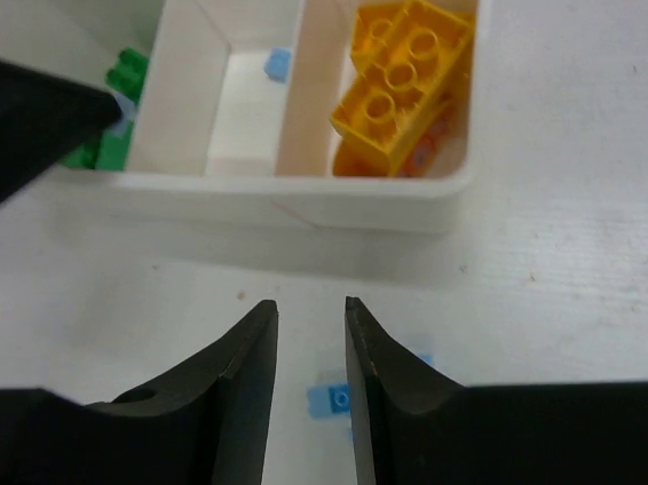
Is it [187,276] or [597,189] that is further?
[187,276]

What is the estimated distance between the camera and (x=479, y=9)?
15.7 centimetres

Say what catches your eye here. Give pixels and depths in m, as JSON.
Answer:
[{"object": "loose light blue lego", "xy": [326, 400], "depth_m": 0.225}, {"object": "tray", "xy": [255, 196], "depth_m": 0.180}]

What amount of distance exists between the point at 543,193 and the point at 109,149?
25.6 centimetres

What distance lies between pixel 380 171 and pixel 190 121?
13.3 centimetres

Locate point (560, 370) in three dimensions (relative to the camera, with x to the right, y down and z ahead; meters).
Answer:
(0.109, 0.059, 0.206)

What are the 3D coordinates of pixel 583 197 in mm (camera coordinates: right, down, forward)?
(126, -22, 219)

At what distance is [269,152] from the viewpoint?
282 millimetres

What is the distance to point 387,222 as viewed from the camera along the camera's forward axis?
0.721ft

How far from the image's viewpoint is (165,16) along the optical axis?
250mm

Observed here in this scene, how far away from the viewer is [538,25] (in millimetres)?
245

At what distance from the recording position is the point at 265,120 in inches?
11.36

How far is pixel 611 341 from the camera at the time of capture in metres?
0.20

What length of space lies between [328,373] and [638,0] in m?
0.25

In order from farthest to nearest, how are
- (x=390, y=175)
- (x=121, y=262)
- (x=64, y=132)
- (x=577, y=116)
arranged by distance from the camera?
(x=121, y=262), (x=577, y=116), (x=390, y=175), (x=64, y=132)

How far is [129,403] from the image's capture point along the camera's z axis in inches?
2.69

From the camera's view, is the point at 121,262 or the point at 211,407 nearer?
the point at 211,407

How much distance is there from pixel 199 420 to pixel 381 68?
172mm
